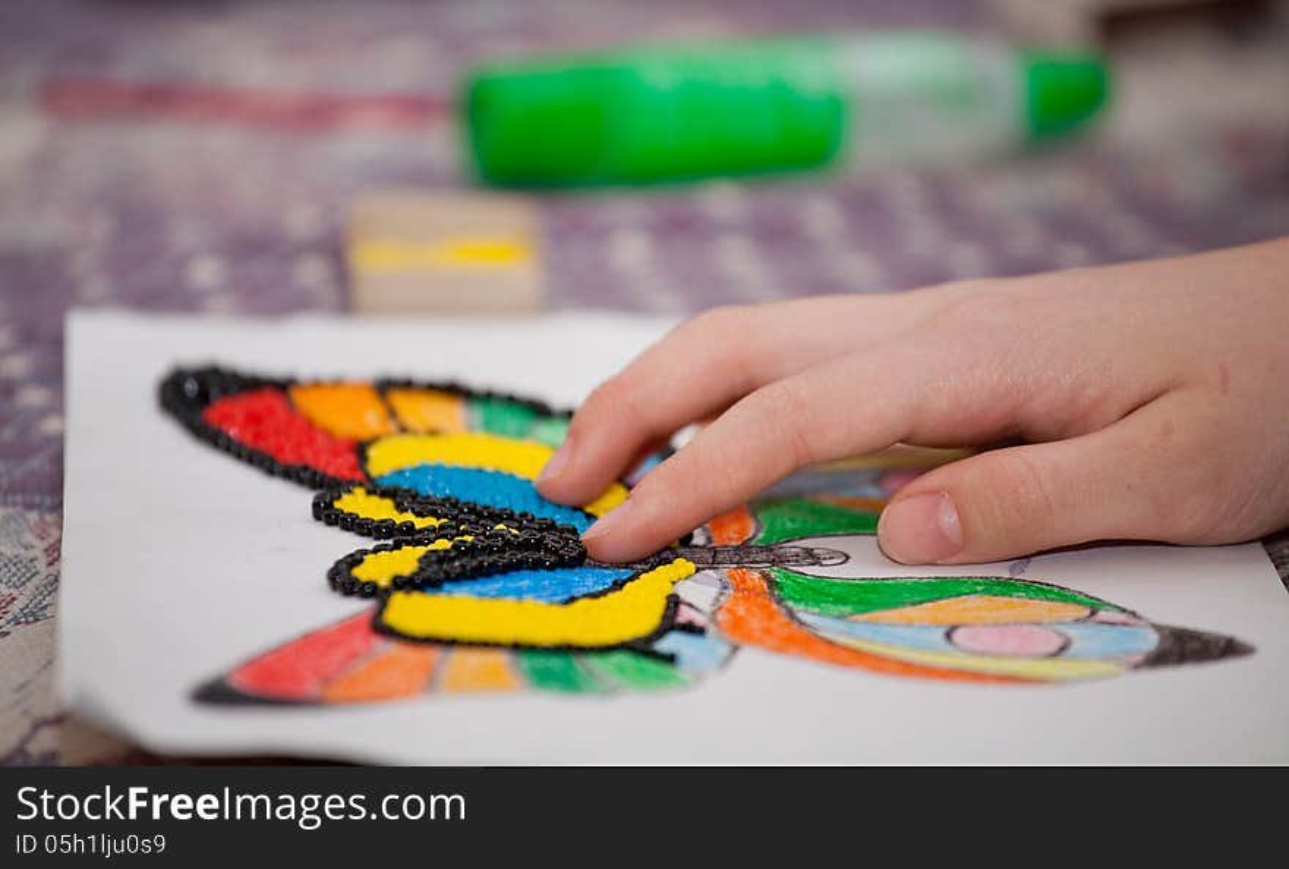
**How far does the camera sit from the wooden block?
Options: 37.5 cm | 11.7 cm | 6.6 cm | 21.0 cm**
37.5 cm

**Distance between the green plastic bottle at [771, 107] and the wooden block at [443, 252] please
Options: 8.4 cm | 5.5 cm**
8.4 cm

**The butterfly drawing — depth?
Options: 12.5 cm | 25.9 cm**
25.9 cm

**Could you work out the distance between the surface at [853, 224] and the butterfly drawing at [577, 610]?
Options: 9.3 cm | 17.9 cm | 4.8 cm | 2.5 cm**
17.9 cm

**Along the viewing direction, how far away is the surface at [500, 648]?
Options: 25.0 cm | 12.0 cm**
25.0 cm

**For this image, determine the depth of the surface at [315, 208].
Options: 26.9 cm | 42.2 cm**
42.2 cm

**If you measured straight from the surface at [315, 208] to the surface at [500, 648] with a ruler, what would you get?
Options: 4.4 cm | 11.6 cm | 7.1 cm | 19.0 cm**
19.0 cm

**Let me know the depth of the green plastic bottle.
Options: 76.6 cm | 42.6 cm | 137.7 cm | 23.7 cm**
42.6 cm

